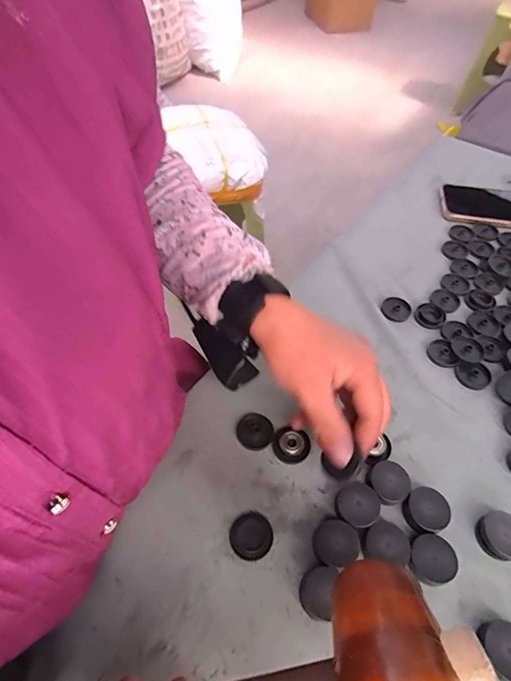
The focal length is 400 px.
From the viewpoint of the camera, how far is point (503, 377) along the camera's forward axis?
39.1 cm

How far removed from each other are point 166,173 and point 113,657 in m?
0.374

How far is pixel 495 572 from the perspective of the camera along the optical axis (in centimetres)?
30.2

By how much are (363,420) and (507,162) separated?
0.595 metres

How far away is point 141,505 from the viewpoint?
0.319 metres

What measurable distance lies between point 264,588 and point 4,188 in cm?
29.7

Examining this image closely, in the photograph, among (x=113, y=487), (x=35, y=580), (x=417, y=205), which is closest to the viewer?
(x=35, y=580)

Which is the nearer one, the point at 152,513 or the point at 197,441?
the point at 152,513

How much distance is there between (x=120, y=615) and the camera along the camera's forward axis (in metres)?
0.280

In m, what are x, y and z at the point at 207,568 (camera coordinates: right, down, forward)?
(-0.036, 0.169, 0.297)

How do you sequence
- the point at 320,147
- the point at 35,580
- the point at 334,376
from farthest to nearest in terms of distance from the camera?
the point at 320,147 → the point at 334,376 → the point at 35,580

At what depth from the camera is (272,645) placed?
27.0cm

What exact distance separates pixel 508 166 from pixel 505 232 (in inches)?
7.18

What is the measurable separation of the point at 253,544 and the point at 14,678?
0.160 m

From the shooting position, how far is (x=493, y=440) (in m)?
0.364

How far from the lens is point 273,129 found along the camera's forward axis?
228.0cm

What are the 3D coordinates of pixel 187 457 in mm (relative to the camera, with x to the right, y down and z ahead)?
(-59, 101, 345)

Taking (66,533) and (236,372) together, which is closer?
(66,533)

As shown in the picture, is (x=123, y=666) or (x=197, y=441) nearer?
(x=123, y=666)

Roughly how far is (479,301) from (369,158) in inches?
68.58

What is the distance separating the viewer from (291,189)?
201.1cm

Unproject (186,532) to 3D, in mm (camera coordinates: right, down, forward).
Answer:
(-53, 149, 310)

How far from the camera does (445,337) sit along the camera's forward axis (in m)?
0.430
